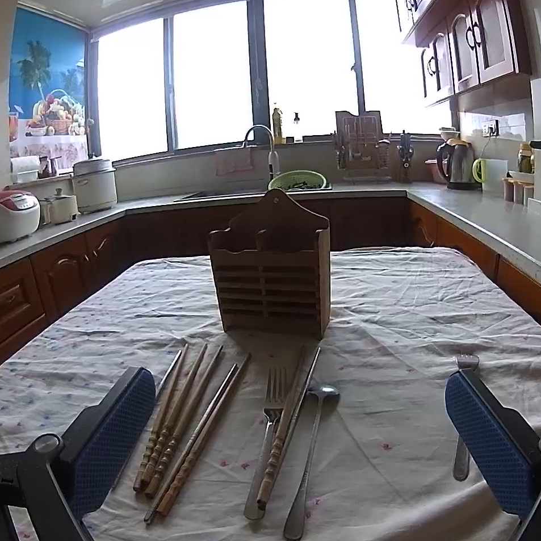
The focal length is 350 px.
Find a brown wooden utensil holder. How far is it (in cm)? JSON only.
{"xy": [269, 259], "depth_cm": 43.0}
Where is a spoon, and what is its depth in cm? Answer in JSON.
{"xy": [295, 520], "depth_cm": 19.7}
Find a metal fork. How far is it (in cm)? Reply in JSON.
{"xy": [276, 387], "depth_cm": 35.2}
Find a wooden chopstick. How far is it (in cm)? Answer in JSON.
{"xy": [200, 384], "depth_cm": 35.2}
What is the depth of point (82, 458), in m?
0.06
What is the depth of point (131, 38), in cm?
205.3
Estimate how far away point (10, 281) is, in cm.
91.0
